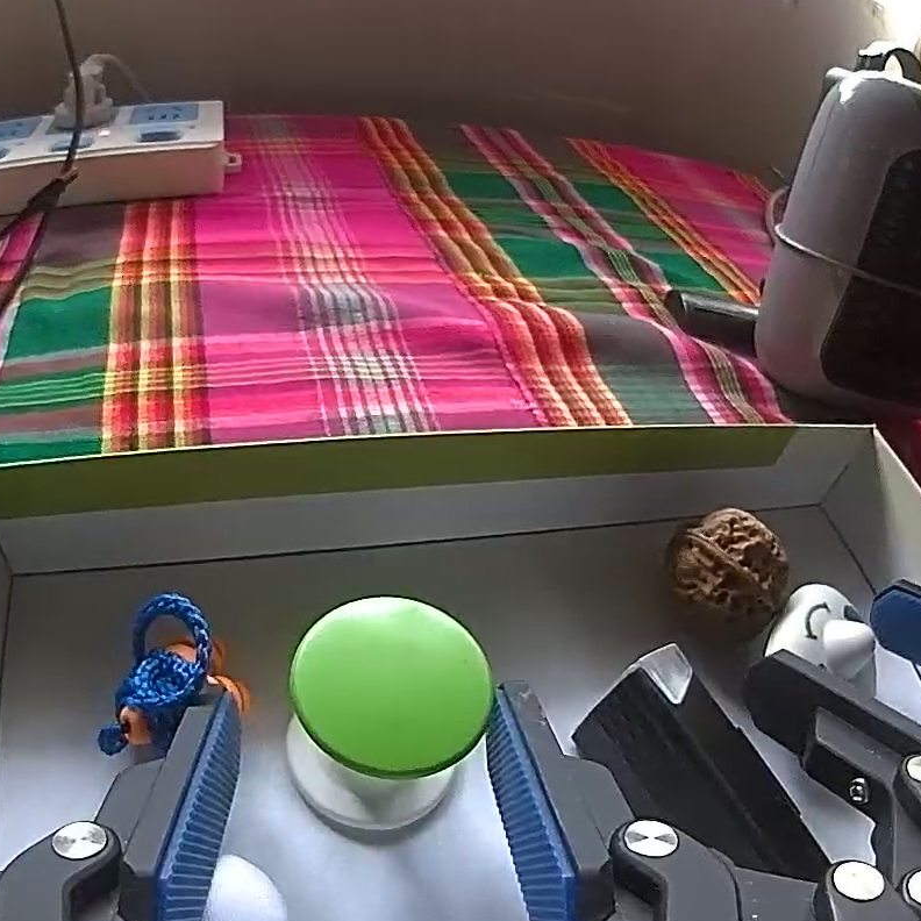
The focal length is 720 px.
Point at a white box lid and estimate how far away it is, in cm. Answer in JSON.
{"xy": [413, 502], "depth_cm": 15.9}
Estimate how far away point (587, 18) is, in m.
0.410
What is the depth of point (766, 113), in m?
0.471
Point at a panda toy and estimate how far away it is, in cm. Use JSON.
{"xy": [822, 632], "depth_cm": 13.8}
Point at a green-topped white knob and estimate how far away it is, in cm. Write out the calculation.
Position in the image: (388, 690)
Edges: (290, 713), (486, 719)
Size in pixels = √((486 - 290)² + (719 - 713)²) = 196 px
Physical size ≈ 3.1 cm
Depth = focal length × physical size / size in pixels = 720 × 3.1 / 196 = 11.4 cm
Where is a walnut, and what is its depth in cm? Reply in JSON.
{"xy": [726, 568], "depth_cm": 14.6}
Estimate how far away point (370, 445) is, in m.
0.145
